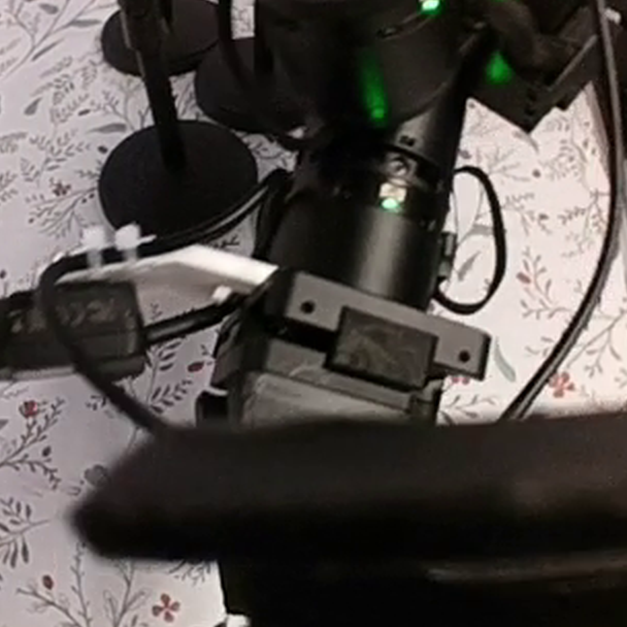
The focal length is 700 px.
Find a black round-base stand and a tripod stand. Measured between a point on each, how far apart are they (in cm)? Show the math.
Black round-base stand: at (168, 199), depth ~ 46.4 cm
Tripod stand: at (196, 21), depth ~ 58.0 cm
Offset in the image plane ~ 17.7 cm
Depth offset = 58.0 - 46.4 = 11.6 cm
Distance = sqrt(offset in the image plane**2 + depth offset**2) = sqrt(17.7**2 + 11.6**2) = 21.2 cm
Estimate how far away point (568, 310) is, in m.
0.442
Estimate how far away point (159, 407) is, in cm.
39.3
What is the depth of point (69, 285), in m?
0.193
